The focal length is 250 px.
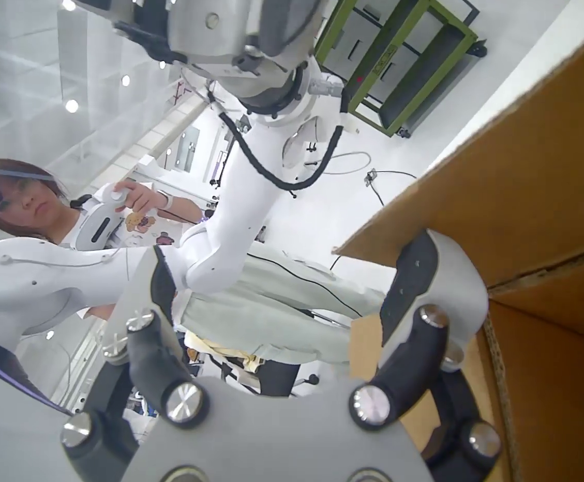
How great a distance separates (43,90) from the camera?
3174 mm

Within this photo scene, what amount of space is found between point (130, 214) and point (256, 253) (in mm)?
368

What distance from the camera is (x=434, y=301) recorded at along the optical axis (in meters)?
0.078

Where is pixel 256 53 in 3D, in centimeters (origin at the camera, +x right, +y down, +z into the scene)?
(-2.1, -10.6, 13.3)

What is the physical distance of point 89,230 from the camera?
0.578m

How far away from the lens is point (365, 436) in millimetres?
53

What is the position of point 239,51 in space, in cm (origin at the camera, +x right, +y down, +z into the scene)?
(-3.0, -10.6, 13.3)

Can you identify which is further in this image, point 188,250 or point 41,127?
point 41,127

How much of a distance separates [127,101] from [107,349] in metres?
6.046

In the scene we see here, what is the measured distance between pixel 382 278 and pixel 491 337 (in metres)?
1.342

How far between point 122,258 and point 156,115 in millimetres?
6275

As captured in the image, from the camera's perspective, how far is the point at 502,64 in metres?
1.089

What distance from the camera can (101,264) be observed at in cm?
36.8

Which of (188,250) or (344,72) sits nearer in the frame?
(188,250)

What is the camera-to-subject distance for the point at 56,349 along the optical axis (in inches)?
151.60

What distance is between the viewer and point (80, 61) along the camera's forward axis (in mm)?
3385

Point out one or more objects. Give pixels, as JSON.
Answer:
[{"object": "green rack", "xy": [394, 64]}]
